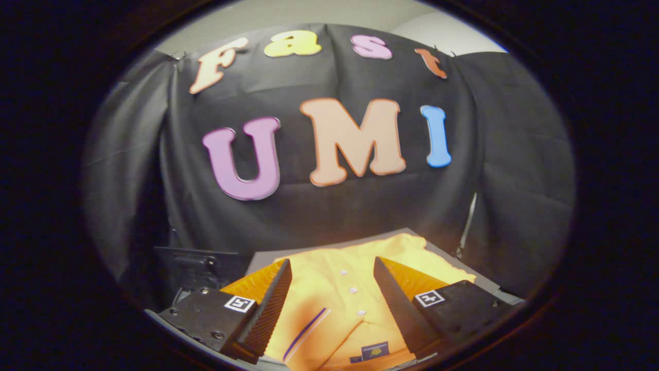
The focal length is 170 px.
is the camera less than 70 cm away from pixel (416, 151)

yes

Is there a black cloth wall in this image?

yes

